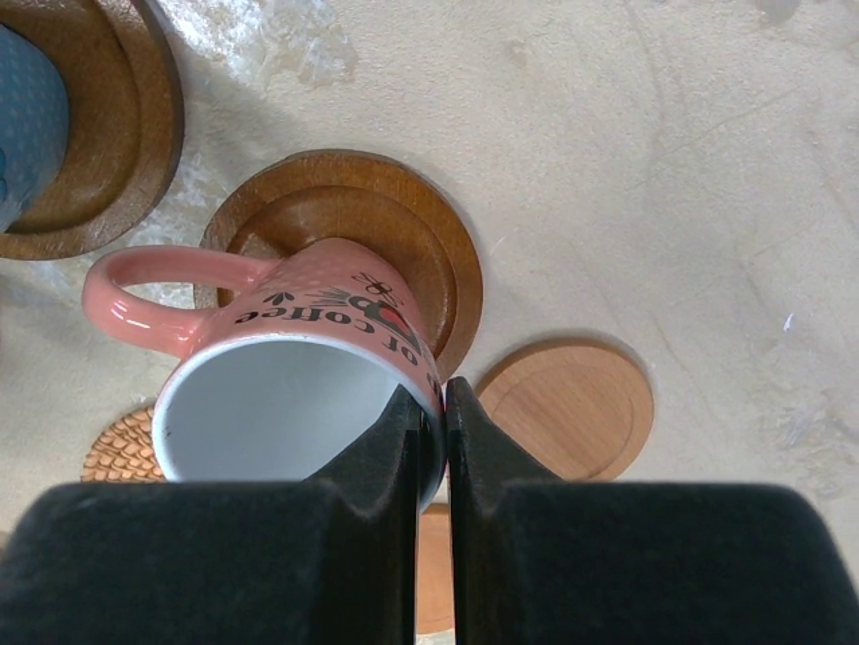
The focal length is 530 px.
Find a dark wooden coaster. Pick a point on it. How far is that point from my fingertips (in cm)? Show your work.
Where the fingertips would meet: pixel (434, 385), depth ≈ 15.0 cm
Dark wooden coaster: pixel (363, 198), depth ≈ 18.8 cm
Forward = object depth - fingertip depth = 18.8 - 15.0 = 3.8 cm
Right of the fingertips ≈ -2.6 cm
Down from the fingertips ≈ -6.3 cm
Straight-line distance = √(forward² + right² + down²) = √(3.8² + (-2.6)² + (-6.3)²) = 7.8 cm
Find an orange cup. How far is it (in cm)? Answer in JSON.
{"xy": [287, 370], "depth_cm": 16.1}
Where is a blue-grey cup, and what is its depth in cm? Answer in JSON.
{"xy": [34, 101], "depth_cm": 14.0}
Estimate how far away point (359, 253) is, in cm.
17.4
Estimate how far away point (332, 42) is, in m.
0.175
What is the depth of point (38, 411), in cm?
21.9
